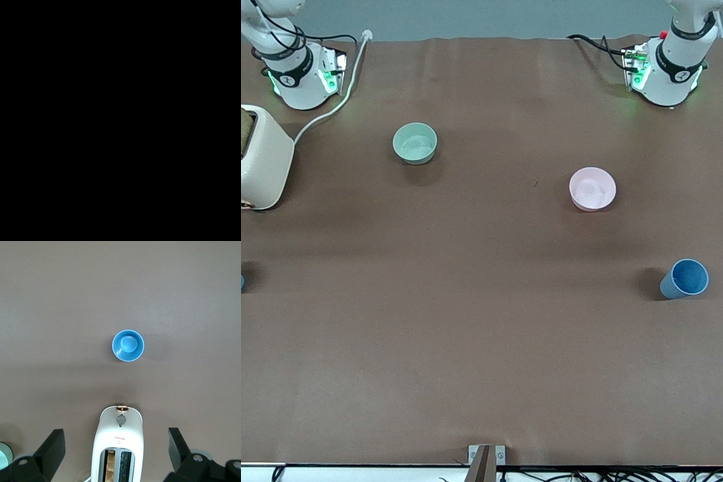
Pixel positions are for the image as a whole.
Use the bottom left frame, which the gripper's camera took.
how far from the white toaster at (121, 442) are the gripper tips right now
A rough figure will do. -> 14 inches
